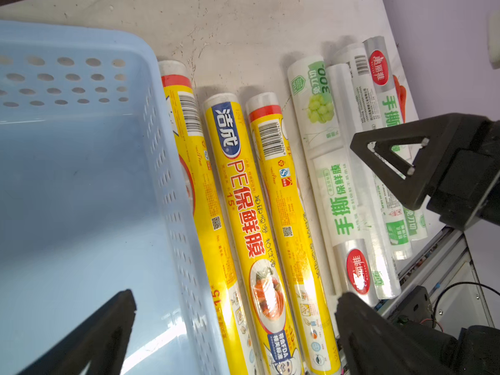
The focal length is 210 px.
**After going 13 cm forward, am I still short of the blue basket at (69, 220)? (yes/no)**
no

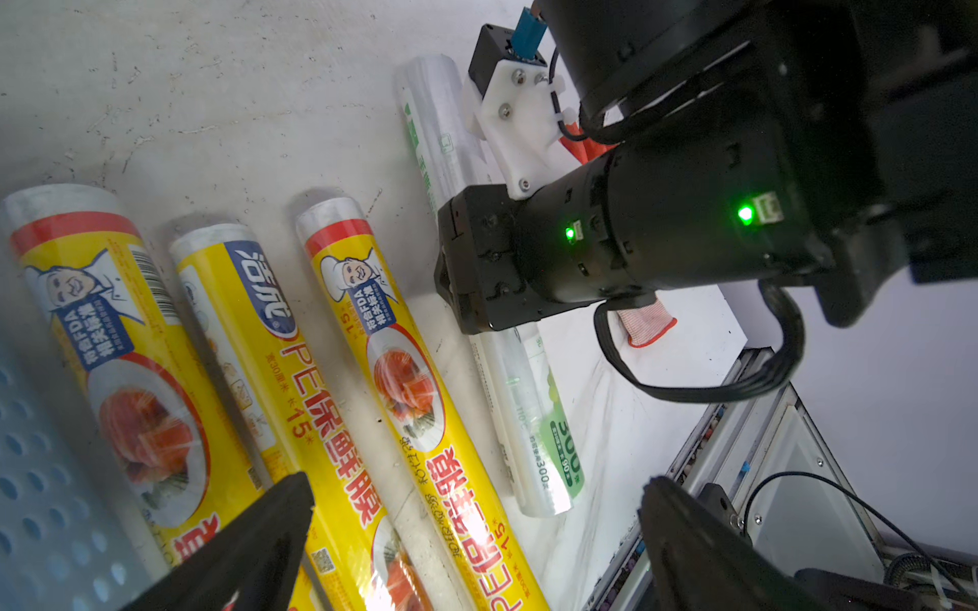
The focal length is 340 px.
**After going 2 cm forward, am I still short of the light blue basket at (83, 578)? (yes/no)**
no

